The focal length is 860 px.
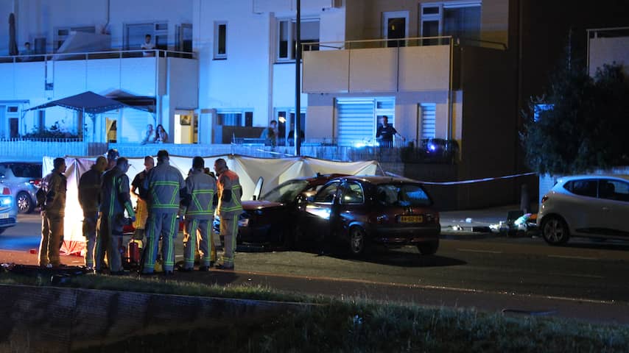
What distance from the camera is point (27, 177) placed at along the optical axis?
86.3 ft

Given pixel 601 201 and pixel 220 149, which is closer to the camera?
pixel 601 201

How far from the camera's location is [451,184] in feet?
83.8

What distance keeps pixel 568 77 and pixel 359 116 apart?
950 centimetres

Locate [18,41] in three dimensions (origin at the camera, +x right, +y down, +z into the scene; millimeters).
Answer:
(-13414, -6115, 38750)

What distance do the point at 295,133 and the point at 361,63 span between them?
4945 mm

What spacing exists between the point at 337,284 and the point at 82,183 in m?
4.59

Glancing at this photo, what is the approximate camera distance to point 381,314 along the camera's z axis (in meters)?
8.46

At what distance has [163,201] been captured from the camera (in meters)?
12.9

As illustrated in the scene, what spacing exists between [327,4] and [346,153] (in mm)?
6362

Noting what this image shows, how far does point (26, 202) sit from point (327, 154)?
9.53 m

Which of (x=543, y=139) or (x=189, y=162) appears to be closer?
(x=189, y=162)

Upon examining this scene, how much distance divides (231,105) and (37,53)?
1064 centimetres

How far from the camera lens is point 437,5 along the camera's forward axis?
99.3 feet

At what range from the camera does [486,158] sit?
29188mm

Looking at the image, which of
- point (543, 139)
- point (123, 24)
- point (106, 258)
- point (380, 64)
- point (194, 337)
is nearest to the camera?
point (194, 337)

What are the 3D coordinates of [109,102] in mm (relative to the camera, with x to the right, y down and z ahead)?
(-7609, -2746, 31766)

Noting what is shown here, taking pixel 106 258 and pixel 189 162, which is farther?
pixel 189 162

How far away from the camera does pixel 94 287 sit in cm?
991

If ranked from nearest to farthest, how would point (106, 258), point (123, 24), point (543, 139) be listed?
point (106, 258), point (543, 139), point (123, 24)

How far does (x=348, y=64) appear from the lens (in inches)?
1156

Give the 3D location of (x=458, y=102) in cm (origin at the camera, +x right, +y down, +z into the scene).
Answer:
(471, -242, 2800)

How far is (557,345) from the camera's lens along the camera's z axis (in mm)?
7559
